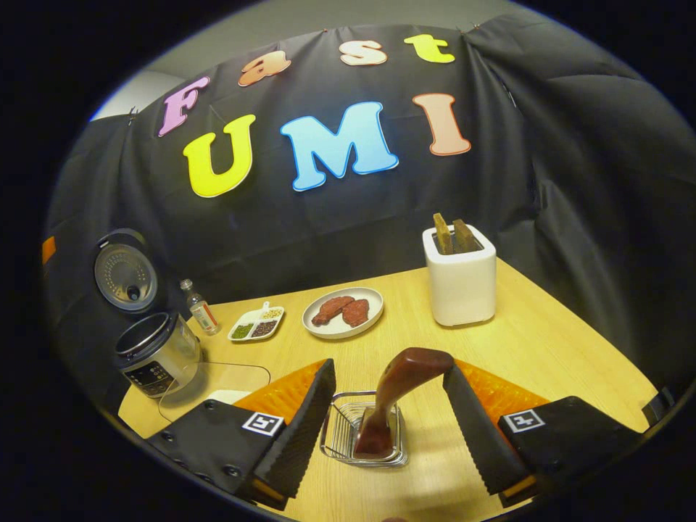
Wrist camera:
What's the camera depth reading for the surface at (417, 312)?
18.6 inches
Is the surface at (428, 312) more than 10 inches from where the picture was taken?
yes
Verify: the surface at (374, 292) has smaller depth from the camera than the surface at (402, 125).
yes
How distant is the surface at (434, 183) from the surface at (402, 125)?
10.5 inches
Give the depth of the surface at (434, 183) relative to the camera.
28.2 inches
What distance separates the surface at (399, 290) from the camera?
23.2 inches
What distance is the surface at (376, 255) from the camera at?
31.5 inches
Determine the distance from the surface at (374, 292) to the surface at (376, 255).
10.3 inches
